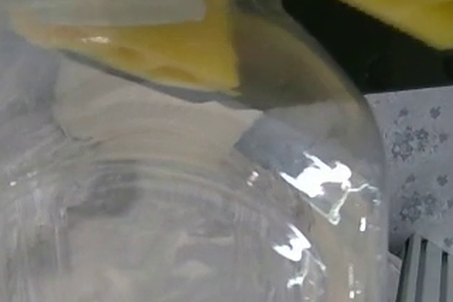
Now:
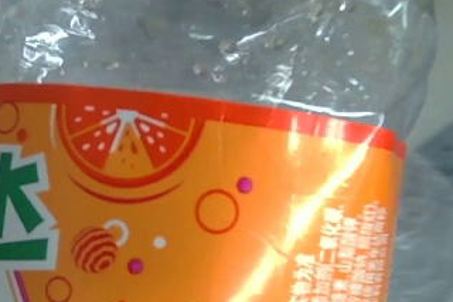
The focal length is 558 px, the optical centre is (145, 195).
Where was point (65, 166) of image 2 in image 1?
out of view
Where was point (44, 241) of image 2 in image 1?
out of view
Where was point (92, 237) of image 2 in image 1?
out of view
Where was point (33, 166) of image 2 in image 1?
out of view
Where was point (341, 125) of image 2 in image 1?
out of view
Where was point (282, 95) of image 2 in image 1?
out of view
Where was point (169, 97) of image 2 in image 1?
out of view
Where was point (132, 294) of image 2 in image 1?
out of view
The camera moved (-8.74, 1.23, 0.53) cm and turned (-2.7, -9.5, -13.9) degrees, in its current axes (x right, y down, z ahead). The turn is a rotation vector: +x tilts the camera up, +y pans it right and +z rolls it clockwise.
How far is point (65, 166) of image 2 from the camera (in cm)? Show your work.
Same point in image 1: out of view, so can't triangulate
Depth ≈ 5.7 cm
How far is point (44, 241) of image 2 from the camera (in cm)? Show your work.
Same point in image 1: out of view, so can't triangulate
Depth ≈ 5.8 cm
